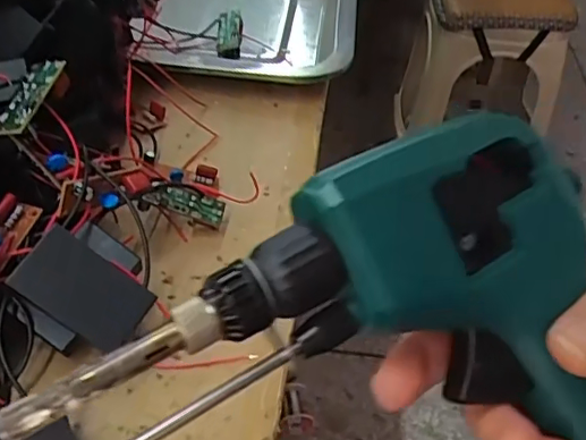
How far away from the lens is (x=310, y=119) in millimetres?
404

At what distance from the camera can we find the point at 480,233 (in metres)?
0.190

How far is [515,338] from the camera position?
192mm

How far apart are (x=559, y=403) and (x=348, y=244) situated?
0.089 m

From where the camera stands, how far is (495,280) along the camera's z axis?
18.7cm

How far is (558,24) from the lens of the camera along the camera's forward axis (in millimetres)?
1260

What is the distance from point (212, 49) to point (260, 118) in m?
0.080

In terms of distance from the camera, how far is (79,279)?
242mm

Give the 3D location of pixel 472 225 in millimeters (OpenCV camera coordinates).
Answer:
(53, 2, 189)

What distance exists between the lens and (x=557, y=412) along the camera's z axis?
198mm

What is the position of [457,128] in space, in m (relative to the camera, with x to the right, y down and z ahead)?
(0.050, -0.028, 0.192)

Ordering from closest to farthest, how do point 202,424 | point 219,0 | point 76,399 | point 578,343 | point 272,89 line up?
point 76,399, point 578,343, point 202,424, point 272,89, point 219,0

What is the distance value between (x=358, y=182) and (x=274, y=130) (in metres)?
0.232

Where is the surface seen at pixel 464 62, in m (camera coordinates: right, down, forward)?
(0.371, -0.340, 1.374)

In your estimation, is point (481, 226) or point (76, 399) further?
point (481, 226)

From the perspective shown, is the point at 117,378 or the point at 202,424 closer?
the point at 117,378

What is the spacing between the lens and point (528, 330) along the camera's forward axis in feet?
0.629

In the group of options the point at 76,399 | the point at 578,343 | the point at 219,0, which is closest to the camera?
the point at 76,399

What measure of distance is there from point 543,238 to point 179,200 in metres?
0.183

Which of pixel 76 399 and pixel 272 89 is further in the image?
pixel 272 89

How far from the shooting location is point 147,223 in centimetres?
32.7

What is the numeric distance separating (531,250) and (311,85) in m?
0.244

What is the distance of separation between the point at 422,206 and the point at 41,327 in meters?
0.160
